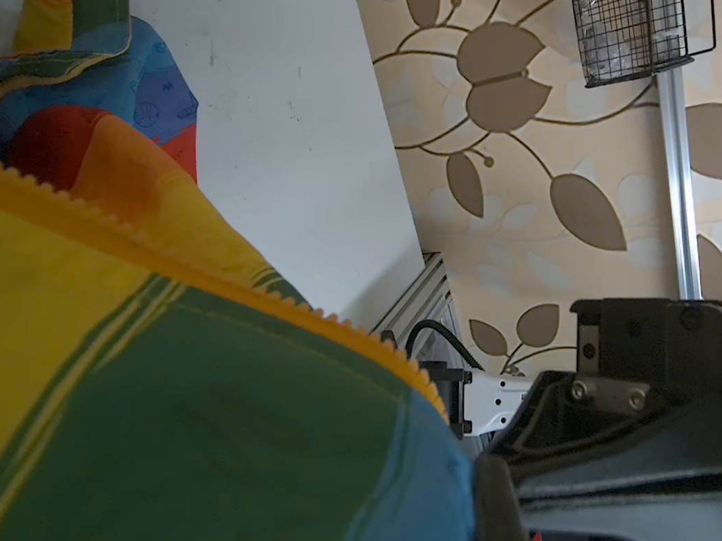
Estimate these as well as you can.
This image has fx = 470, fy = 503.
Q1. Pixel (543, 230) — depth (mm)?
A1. 712 mm

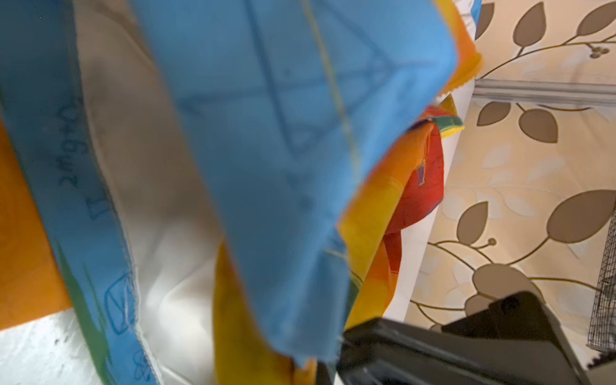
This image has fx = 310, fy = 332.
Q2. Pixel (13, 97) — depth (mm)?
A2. 93 mm

